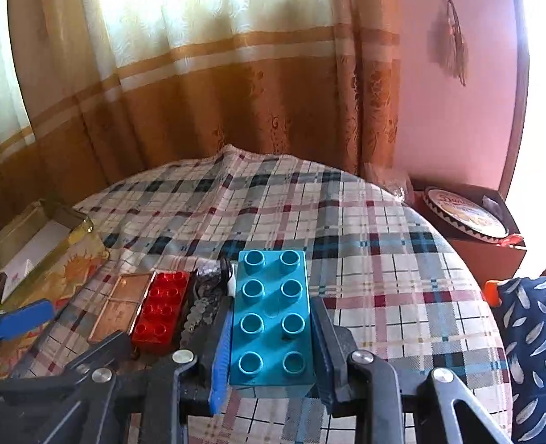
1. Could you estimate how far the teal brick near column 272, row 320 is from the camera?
Maybe 102 mm.
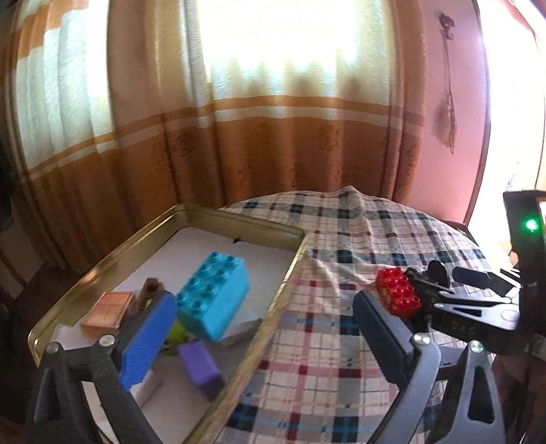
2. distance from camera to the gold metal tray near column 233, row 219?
About 287 mm.
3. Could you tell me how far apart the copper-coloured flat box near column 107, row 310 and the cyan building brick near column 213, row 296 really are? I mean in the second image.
Roughly 118 mm in a straight line.
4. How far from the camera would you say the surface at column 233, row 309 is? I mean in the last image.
Depth: 168 mm.
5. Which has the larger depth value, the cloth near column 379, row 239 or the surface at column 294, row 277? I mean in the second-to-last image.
The cloth near column 379, row 239 is further away.
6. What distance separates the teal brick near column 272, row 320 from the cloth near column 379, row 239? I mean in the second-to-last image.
It's about 139 mm.
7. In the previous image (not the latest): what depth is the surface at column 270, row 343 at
It's about 95 mm away.
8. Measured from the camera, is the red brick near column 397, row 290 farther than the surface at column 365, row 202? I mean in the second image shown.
No.
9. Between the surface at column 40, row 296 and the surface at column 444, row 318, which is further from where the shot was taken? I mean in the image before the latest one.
Probably the surface at column 40, row 296.
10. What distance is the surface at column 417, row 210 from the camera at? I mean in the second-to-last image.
Around 600 mm.
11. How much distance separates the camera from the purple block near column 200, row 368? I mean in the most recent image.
Around 117 mm.
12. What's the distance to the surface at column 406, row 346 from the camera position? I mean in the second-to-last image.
Roughly 134 mm from the viewpoint.
